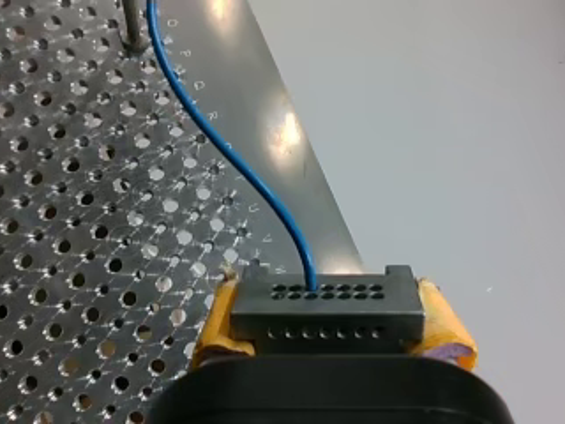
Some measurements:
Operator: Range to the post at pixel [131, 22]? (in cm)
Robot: around 30.9 centimeters
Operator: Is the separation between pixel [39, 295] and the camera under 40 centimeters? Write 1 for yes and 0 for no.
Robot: 1
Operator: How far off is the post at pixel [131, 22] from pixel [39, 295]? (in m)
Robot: around 0.158 meters
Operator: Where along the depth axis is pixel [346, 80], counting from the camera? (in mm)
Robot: around 445 millimeters
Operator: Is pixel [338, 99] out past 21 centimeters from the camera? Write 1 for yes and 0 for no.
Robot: 1
